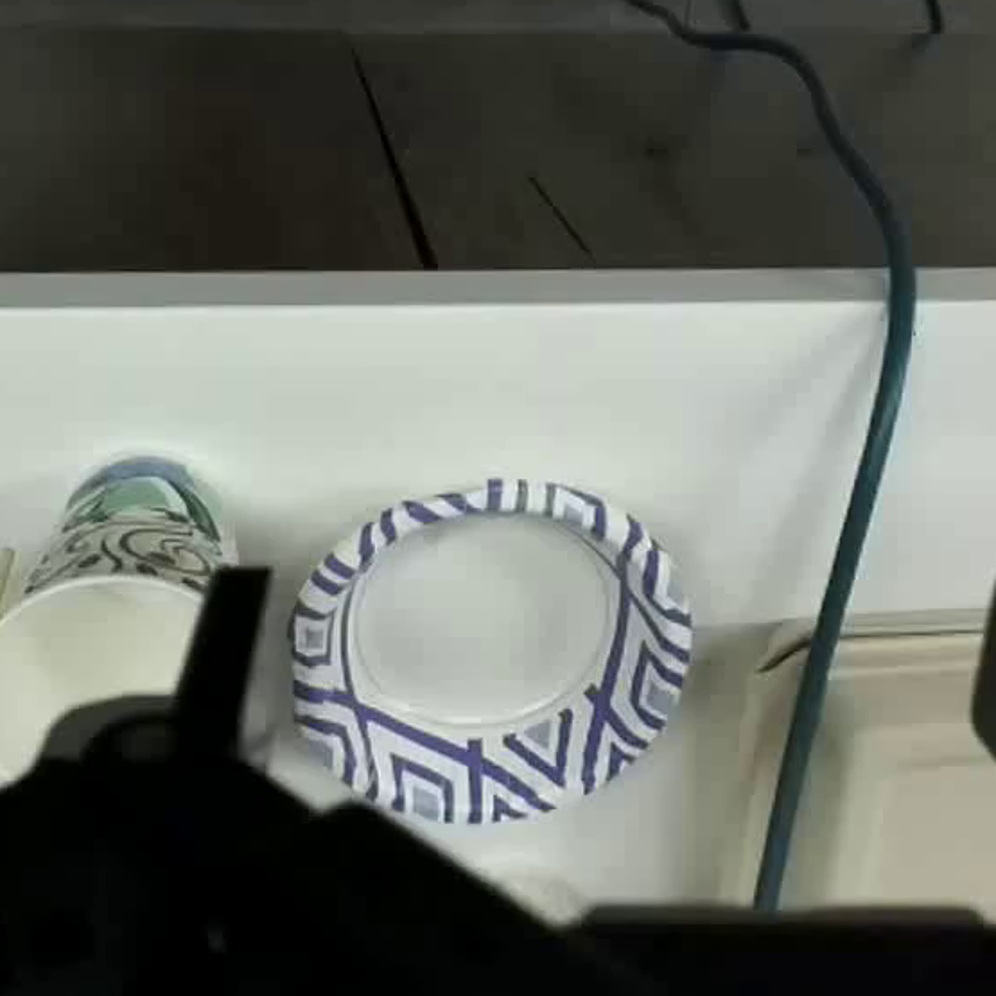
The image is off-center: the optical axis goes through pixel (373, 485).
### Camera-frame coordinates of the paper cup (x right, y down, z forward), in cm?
(-8.3, 4.5, 38.7)

